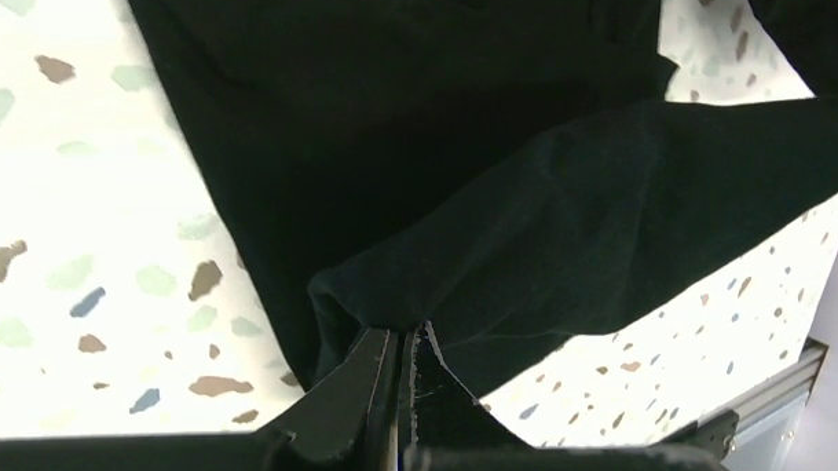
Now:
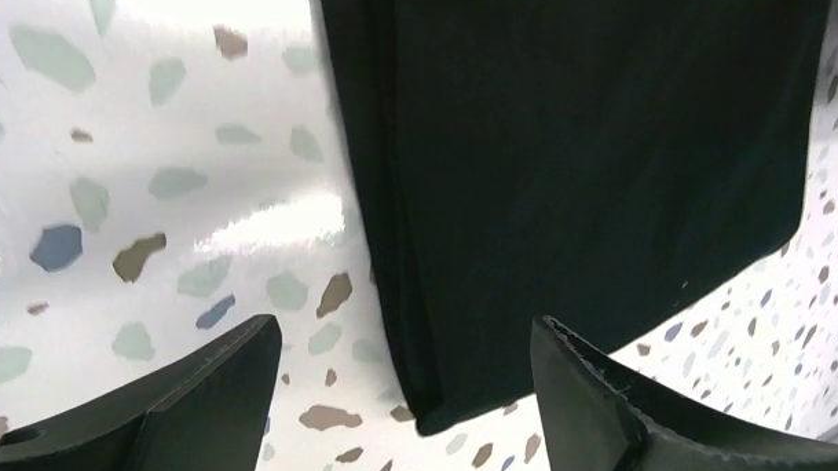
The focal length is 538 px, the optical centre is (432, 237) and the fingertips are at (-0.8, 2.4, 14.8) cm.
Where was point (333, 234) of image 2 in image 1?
[193, 228]
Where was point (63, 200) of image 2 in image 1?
out of view
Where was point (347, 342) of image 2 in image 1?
[224, 320]
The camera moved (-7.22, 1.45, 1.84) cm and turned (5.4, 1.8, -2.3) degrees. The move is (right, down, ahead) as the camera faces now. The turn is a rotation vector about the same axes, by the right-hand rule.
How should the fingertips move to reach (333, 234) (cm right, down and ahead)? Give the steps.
Same point in image 1: (193, 228)
Lens distortion: small
Corrected for the turn = (193, 228) rotated by (-5.4, -1.8, 2.3) degrees = (171, 269)
Shift in x = 171 - 333 = -162 px
Pixels from centre = 171 - 432 = -261 px
Depth = (focal length * move right - pixels from centre * move ahead) / shift = (538 * (-7.22) - (-261) * 1.84) / (-162) = (-3884.36 - (-480.24)) / (-162) = -3404.12 / (-162) = 21.0 cm
Right of the camera = (x - centre x) * depth / focal length = (333 - 432) * 21.0 / 538 = -3.9 cm
Down from the camera = (y - centre y) * depth / focal length = (234 - 237) * 21.0 / 538 = -0.1 cm
From the fingertips = (right, down, depth) - fingertips = (-3.9, -0.1, 21.0) - (-0.8, 2.4, 14.8) = (-3.1, -2.5, 6.2) cm
Between the fingers? no
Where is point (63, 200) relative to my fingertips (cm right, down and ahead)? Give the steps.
Same point in image 1: out of view, so can't triangulate
Depth ≈ 15.8 cm
Right of the camera ≈ -11.0 cm
Down from the camera ≈ -1.1 cm
From the fingertips = (right, down, depth) - fingertips = (-11.0, -1.1, 15.8) - (-0.8, 2.4, 14.8) = (-10.2, -3.5, 1.0) cm
Between the fingers? no
